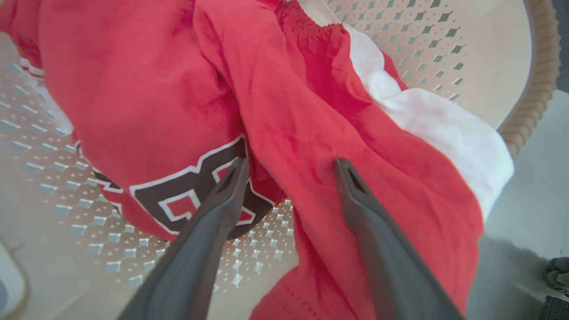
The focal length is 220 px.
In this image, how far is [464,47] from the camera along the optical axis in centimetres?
14.6

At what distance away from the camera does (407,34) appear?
17.9 centimetres

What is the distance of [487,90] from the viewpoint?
0.126m

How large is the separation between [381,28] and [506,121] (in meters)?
0.136

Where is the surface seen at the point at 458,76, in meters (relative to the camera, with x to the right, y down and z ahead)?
(0.124, -0.055, 0.148)

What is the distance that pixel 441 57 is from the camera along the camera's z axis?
0.528 feet

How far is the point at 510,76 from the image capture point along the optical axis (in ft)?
0.388

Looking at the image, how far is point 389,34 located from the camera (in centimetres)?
19.2

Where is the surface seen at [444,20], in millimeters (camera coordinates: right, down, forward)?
(119, -99, 153)

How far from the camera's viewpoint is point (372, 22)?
19.9 cm

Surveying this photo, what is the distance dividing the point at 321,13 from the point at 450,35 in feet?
0.414

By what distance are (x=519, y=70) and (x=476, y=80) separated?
2.2 cm

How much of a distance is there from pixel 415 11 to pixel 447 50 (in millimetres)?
42

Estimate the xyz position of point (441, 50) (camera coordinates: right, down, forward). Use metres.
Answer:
(0.120, -0.079, 0.160)

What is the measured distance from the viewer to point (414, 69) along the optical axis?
18.2cm

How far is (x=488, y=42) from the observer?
0.435 feet
